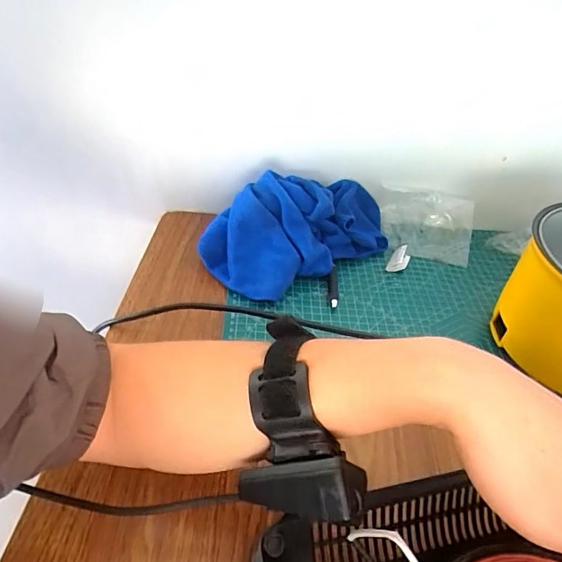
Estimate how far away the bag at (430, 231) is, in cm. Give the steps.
Opposite edges: (374, 195), (474, 216)
Physical span ~ 13.4 cm
Span in pixels = sqrt((474 - 374)**2 + (216 - 195)**2) = 102 px
Focal length ~ 420 px
Distance from the camera = focal length * physical span / span in pixels = 420 * 13.4 / 102 = 55.2 cm
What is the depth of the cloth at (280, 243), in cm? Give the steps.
Opposite edges: (204, 267), (367, 191)
Physical span ~ 21.5 cm
Span in pixels = sqrt((367 - 204)**2 + (267 - 191)**2) = 180 px
Distance from the camera = focal length * physical span / span in pixels = 420 * 21.5 / 180 = 50.2 cm
